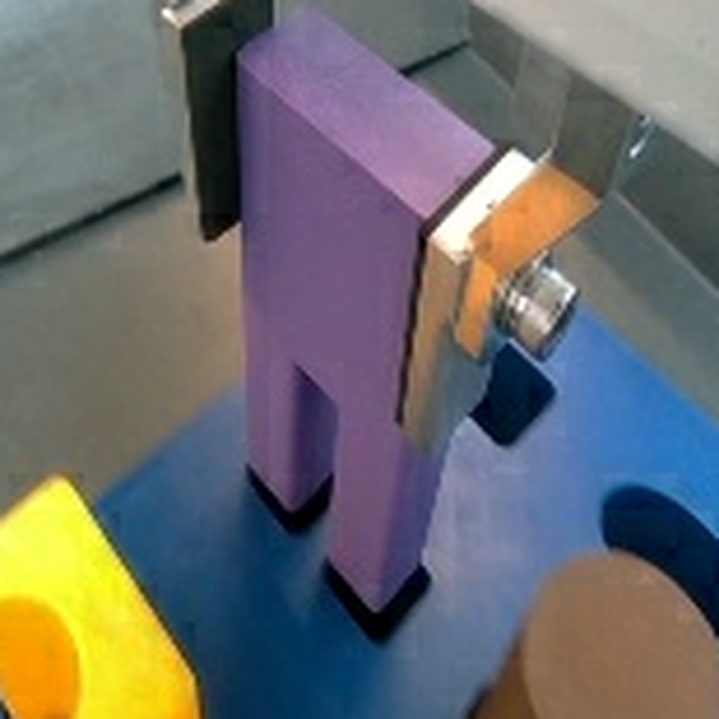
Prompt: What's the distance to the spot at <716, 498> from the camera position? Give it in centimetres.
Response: 22.6

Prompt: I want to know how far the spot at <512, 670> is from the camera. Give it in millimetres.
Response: 143

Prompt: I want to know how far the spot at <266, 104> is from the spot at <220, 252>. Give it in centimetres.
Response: 19.8

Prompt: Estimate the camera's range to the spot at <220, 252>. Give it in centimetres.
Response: 32.8

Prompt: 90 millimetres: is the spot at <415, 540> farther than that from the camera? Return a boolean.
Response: True

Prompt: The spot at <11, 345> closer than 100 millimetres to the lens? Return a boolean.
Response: False

